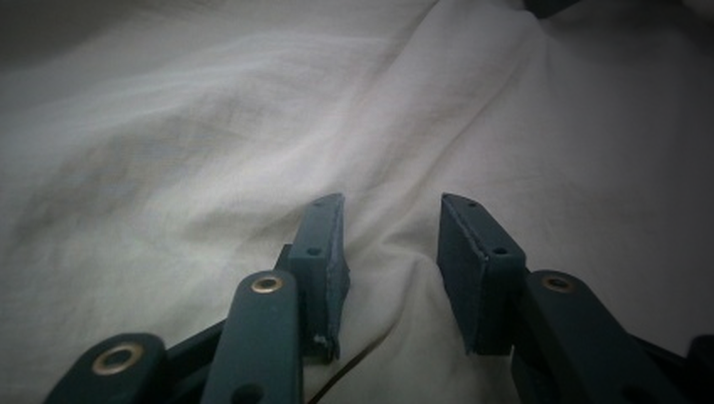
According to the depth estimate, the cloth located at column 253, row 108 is 11 cm from the camera.
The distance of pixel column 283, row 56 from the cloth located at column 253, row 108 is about 3 cm.
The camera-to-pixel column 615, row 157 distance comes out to 14 cm.
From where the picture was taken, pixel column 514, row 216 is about 11 cm away.
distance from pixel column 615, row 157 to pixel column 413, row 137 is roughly 8 cm
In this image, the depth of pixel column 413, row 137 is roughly 12 cm.
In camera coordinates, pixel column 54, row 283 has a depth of 9 cm.
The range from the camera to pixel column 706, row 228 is 12 cm.
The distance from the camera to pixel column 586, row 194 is 12 cm.
